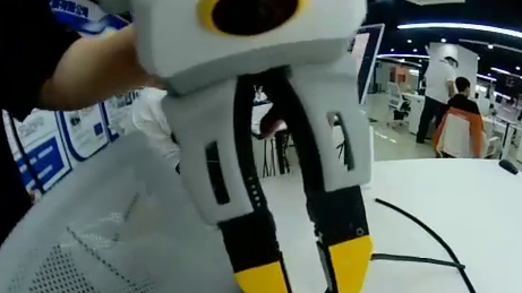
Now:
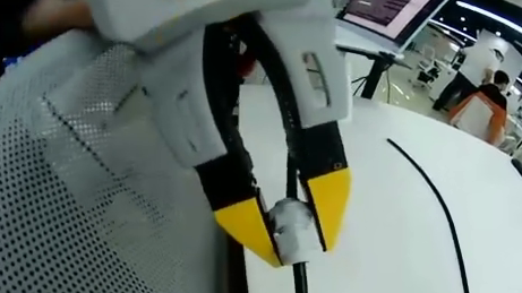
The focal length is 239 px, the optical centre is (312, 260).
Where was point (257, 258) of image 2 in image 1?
out of view
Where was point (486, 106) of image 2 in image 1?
[461, 119]
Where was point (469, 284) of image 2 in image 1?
out of view
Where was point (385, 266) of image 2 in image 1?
out of view
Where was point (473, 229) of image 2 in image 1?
[478, 251]
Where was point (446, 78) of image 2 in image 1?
[418, 107]
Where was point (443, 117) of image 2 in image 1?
[428, 148]
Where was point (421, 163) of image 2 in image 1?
[412, 209]
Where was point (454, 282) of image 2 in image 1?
out of view
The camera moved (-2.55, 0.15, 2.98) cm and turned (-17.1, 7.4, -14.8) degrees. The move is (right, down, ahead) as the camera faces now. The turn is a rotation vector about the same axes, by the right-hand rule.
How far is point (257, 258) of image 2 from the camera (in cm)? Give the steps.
Same point in image 1: out of view, so can't triangulate
Depth: about 22.3 cm
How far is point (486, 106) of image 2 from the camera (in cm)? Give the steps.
Same point in image 1: (461, 119)
Lens distortion: too large to triangulate
Depth: about 162.1 cm
